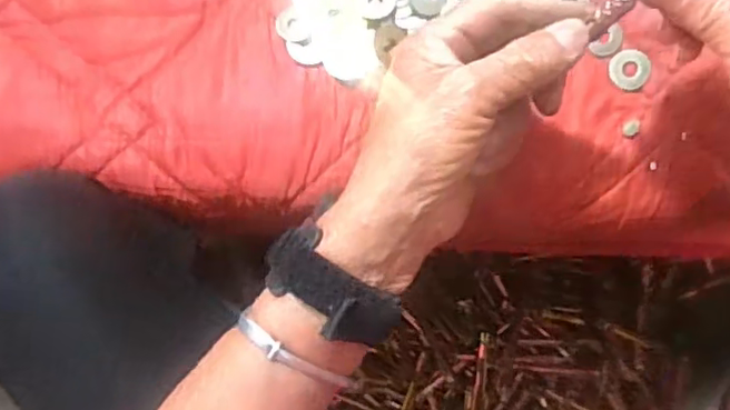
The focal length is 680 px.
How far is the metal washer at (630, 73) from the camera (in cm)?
36.8
